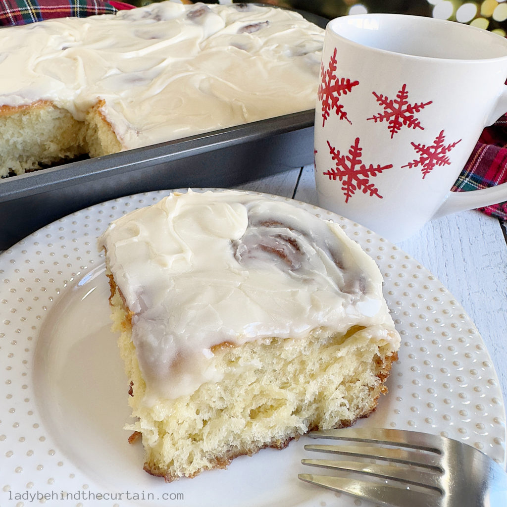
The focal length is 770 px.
how wide would u say the slice of cinnamon roll cake at (241, 326) is
I need it in centimetres. Answer: ~8.3 cm
how far the fork tine at (380, 455) from the slice of cinnamon roll cake at (241, 326)
I need it in centimetres. Answer: ~5.1 cm
Range to the slice of cinnamon roll cake at (241, 326)? I need it in centimetres. Answer: ~20.6 cm
